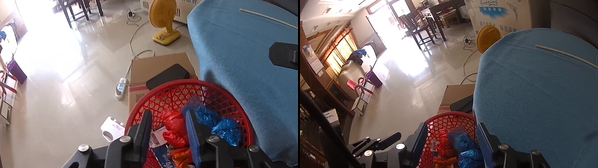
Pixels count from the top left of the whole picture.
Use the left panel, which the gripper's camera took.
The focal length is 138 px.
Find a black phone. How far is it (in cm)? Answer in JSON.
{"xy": [168, 75], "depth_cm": 47.5}
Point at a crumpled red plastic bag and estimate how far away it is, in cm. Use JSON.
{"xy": [175, 126], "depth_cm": 27.1}
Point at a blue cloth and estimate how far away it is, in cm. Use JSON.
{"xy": [269, 63], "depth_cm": 24.8}
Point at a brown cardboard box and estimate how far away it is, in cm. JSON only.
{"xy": [159, 65], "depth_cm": 51.6}
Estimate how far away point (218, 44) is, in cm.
29.2
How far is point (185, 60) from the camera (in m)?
0.533
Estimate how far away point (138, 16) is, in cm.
175.8
